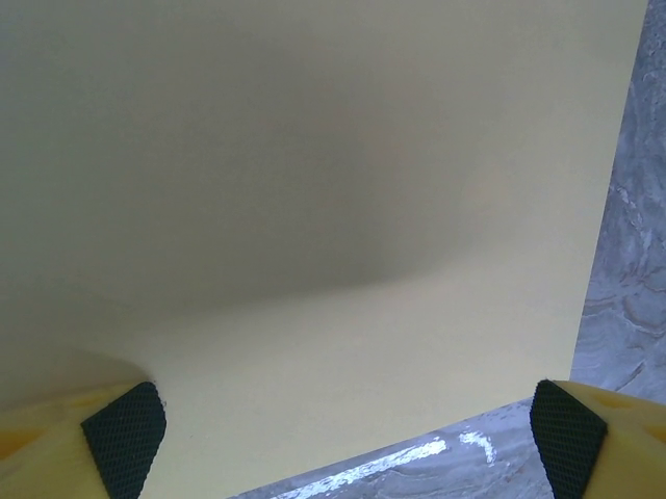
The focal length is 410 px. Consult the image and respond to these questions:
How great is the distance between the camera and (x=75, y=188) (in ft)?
0.253

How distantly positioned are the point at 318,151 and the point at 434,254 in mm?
48

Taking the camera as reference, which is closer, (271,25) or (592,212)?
(271,25)

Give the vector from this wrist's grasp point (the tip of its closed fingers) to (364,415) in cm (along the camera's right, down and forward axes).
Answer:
(0.7, 1.6, 3.2)

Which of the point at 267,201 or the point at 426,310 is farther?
the point at 426,310

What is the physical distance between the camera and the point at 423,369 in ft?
0.432

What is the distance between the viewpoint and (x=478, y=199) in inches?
4.93

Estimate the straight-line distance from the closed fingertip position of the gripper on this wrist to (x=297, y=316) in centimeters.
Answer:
2.5

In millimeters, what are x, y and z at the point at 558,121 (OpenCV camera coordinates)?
(73, -43, 134)

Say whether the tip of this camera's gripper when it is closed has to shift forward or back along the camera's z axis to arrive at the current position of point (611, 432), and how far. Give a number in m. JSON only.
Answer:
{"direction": "back", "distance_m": 0.026}

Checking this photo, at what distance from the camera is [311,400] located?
114mm

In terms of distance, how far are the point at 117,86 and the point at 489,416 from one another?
15.8 cm

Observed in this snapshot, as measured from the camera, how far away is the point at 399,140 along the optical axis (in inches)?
4.23

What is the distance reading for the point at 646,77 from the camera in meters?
0.150

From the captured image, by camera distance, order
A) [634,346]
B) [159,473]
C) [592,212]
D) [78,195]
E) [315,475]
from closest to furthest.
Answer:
[78,195], [159,473], [315,475], [592,212], [634,346]

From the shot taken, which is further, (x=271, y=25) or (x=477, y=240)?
(x=477, y=240)

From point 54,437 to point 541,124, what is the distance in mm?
147

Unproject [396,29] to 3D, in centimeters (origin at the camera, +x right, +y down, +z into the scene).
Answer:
(1.5, -5.4, 10.0)

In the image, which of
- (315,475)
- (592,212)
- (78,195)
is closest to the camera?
(78,195)

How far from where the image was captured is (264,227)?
0.316 feet

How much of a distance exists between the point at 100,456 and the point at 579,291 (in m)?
0.167

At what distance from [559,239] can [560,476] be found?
0.296ft

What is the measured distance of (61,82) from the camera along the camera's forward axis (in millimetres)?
73

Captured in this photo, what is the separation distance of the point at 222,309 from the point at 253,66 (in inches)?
2.16

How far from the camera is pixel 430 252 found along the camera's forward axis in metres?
0.121

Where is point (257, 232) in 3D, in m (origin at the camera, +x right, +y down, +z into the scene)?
(-0.019, -0.004, 0.096)

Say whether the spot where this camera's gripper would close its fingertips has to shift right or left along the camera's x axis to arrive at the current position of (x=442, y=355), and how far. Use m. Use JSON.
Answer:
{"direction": "right", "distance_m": 0.033}
